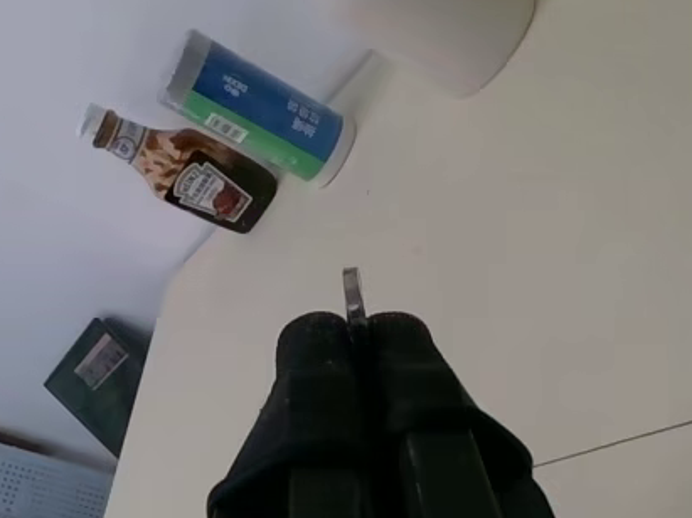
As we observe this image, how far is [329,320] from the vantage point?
0.299ft

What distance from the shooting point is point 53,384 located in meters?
1.127

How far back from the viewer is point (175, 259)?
2.730 feet

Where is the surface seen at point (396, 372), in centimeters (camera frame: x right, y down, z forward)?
(0.6, 1.3, 7.6)

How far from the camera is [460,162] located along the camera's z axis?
1.257ft

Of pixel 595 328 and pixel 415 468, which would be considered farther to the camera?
pixel 595 328

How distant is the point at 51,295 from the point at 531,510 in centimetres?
96.7

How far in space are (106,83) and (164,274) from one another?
0.986 ft

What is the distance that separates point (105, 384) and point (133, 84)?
593 mm

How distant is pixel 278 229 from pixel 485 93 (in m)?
0.249

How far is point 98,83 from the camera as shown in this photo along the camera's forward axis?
62.7 cm

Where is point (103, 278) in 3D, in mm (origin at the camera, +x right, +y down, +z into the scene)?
(-329, 27, 879)

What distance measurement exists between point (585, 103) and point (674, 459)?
172mm

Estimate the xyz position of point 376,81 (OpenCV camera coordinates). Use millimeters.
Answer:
(23, -141, 545)

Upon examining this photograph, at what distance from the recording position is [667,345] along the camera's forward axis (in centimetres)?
22.5

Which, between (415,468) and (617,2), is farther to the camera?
(617,2)

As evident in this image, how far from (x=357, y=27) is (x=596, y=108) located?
13.8cm

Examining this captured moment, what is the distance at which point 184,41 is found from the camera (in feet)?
1.567

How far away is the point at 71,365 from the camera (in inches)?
41.87

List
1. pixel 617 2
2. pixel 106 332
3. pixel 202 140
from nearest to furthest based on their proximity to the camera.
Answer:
pixel 617 2, pixel 202 140, pixel 106 332

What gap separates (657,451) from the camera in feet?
0.691

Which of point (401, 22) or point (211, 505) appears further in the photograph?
point (401, 22)

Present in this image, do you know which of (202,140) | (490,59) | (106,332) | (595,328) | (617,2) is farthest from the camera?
(106,332)
